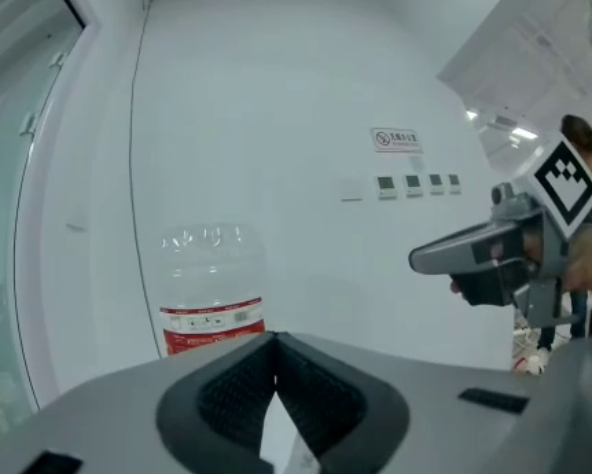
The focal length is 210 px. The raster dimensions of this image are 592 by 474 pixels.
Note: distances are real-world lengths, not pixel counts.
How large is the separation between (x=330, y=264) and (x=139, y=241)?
0.653 m

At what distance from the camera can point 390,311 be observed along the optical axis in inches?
28.38

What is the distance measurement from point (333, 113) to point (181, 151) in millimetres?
617

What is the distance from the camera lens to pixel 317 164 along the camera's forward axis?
0.736 metres

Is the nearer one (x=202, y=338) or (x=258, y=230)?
(x=202, y=338)

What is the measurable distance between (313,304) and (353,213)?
34.4cm

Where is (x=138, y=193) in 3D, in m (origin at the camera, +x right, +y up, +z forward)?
(-0.550, 0.156, 0.592)

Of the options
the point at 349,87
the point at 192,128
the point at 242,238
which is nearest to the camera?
the point at 242,238

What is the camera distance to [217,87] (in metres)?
0.704

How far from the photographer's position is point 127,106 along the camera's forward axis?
61.6 cm

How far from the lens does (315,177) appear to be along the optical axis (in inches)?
28.59

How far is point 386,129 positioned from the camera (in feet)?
2.704

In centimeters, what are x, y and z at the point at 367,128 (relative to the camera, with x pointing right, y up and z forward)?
(30.9, 45.1, 80.4)

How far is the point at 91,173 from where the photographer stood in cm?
55.7

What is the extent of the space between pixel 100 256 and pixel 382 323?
3.396 feet

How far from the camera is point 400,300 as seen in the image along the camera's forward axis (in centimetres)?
73.4

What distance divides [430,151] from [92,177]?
1.447 m

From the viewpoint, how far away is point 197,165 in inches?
25.49

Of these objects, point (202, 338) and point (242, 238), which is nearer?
point (202, 338)

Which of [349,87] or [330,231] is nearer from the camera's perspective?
[330,231]

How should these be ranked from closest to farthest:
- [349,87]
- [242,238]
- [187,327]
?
1. [187,327]
2. [242,238]
3. [349,87]

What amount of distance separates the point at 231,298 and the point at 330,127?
29.14 inches

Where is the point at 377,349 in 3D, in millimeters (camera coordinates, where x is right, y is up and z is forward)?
(302, -407, 693)
